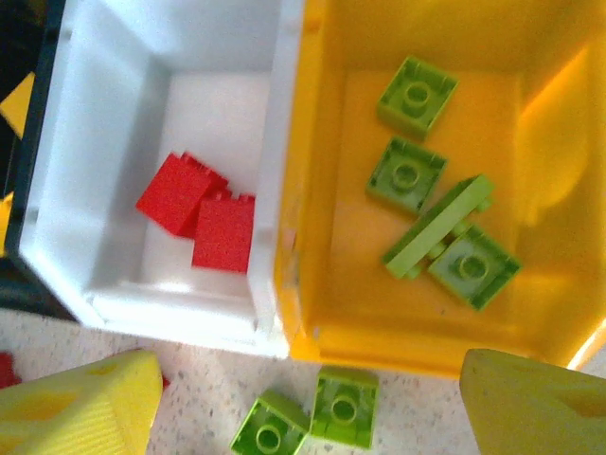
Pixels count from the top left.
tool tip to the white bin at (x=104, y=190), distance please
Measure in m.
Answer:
0.166 meters
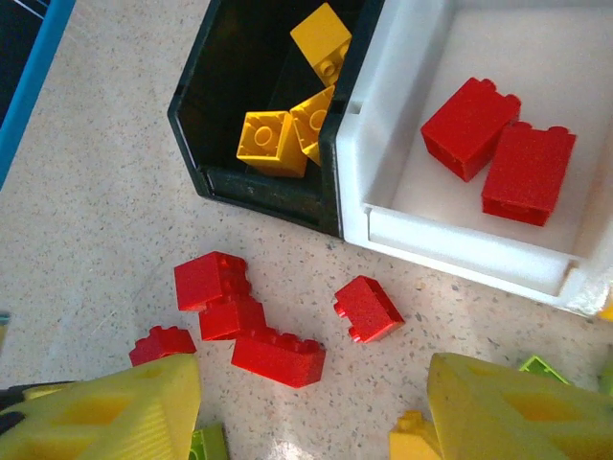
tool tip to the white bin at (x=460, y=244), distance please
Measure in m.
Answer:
0.113 meters
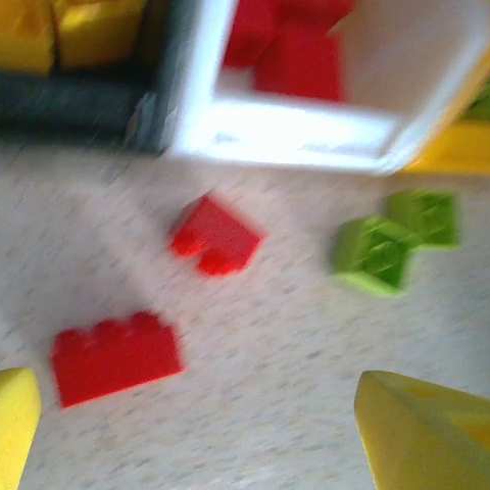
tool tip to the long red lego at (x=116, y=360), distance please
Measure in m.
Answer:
0.061 meters
